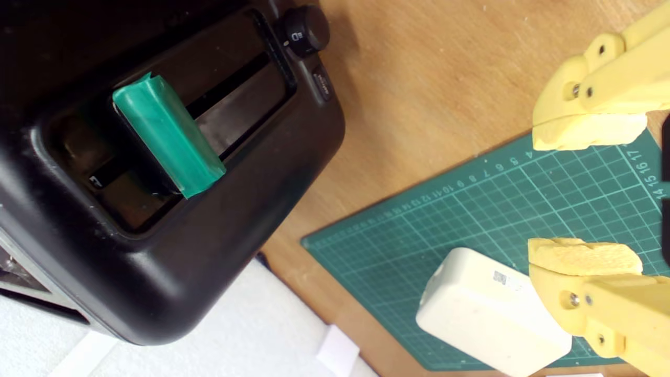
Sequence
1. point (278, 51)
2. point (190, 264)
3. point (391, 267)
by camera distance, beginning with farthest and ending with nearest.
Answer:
point (391, 267)
point (278, 51)
point (190, 264)

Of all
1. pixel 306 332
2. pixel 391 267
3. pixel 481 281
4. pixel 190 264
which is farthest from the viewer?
pixel 306 332

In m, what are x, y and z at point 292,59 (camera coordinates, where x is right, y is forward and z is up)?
(-0.026, 0.329, 0.113)

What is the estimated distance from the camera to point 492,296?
0.427 m

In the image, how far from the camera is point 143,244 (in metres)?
0.217

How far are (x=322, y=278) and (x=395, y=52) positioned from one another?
16.36 inches

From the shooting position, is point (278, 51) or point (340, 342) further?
point (340, 342)

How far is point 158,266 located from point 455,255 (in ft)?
1.158

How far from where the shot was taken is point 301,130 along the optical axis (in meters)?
0.334

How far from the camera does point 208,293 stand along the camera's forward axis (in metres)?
0.254

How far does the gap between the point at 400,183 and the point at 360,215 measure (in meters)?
0.087

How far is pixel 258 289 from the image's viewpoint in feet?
2.309

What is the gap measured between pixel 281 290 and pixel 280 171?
0.465 metres

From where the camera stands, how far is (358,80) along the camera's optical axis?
40.3 cm

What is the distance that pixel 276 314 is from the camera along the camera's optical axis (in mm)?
707

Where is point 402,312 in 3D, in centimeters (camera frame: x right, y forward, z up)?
(12.4, 61.7, -18.4)

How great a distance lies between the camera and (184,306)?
9.44 inches

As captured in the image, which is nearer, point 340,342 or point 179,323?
point 179,323

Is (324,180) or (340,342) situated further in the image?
(340,342)

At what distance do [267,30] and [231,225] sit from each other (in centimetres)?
15.7

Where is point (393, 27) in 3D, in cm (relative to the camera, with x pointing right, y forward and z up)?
(6.3, 35.5, 15.1)

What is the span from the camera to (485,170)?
15.63 inches

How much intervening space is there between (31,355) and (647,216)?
2.291ft
